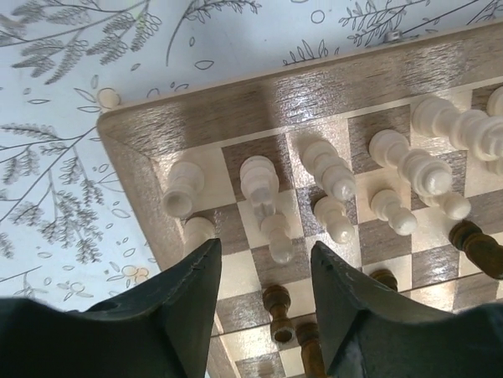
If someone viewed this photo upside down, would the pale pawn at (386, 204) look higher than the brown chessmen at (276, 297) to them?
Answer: No
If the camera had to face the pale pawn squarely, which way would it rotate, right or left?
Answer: Right
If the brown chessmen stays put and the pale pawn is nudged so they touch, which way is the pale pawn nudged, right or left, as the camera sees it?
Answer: Left
